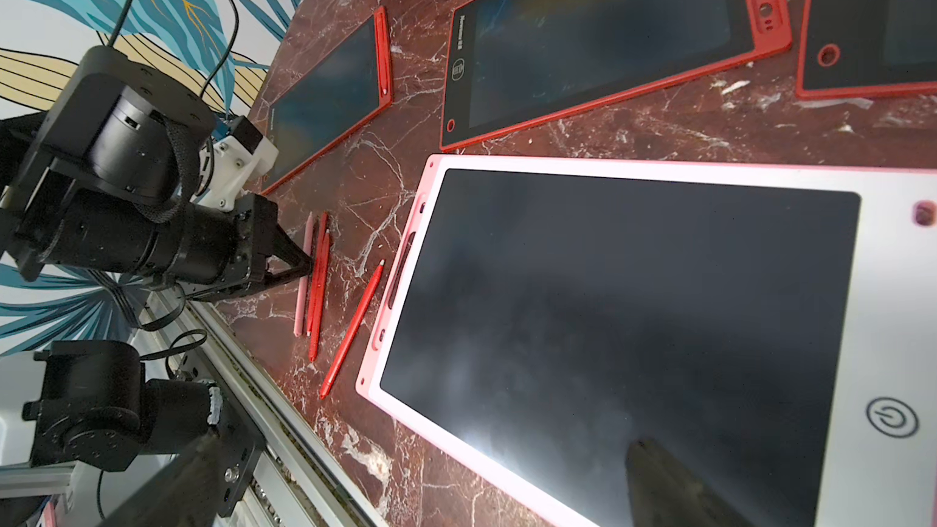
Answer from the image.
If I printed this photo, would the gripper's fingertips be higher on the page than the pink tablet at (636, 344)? No.
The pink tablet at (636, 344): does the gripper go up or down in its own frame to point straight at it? Down.
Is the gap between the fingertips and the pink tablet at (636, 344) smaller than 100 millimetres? No.
